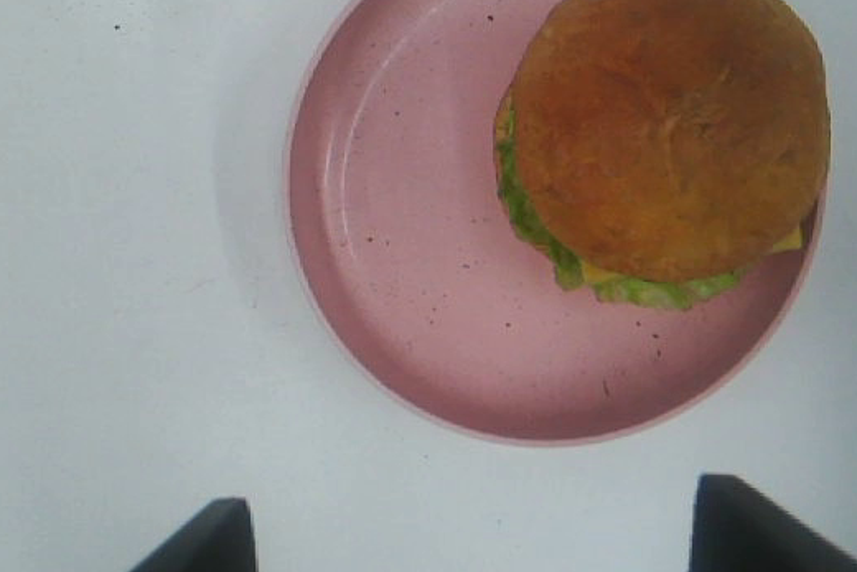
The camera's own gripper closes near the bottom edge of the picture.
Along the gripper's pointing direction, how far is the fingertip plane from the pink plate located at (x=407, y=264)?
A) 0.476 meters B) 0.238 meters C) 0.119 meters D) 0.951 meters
B
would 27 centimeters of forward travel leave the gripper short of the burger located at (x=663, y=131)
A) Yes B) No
B
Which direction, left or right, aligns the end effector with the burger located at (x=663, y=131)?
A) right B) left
A
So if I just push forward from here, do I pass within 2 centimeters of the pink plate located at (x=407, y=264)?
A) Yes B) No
B
